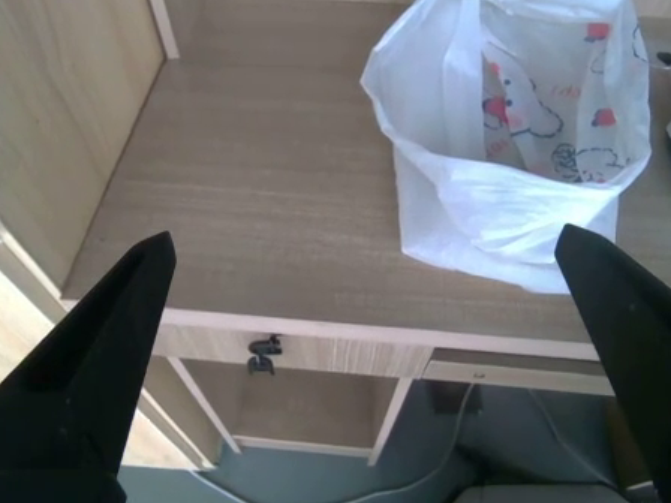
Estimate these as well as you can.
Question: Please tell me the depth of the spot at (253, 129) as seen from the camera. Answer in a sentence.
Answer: The distance from the camera to the spot at (253, 129) is 49.8 cm.

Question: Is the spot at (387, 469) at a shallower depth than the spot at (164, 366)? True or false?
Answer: False.

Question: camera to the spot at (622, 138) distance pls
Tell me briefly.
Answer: The depth of the spot at (622, 138) is 39.3 cm.

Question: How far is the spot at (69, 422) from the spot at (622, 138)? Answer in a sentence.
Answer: Taking depth into account, the spot at (69, 422) and the spot at (622, 138) are 42.4 cm apart.

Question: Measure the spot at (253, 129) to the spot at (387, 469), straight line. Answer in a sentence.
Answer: The distance of the spot at (253, 129) from the spot at (387, 469) is about 72.2 cm.

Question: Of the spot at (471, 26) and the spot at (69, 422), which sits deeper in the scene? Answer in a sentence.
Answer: From the camera's viewpoint, the farther of the spot at (471, 26) and the spot at (69, 422) is the spot at (471, 26).

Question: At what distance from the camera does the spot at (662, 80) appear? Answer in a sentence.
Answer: Measured from the camera, the spot at (662, 80) is 56.5 cm away.

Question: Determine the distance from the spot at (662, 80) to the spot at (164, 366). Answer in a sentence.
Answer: A string stretched from the spot at (662, 80) to the spot at (164, 366) would measure 65.5 cm.

